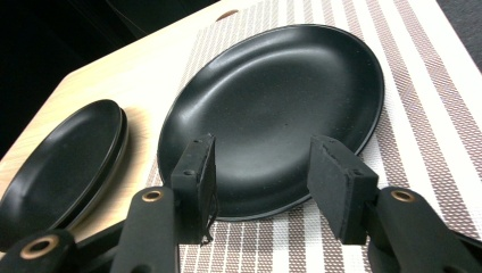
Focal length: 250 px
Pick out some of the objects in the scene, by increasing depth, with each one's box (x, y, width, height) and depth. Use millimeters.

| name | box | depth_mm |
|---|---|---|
| striped woven placemat | [180, 0, 302, 272] | 164 |
| black oval plate | [158, 25, 226, 196] | 246 |
| black oval plate | [0, 100, 128, 151] | 336 |

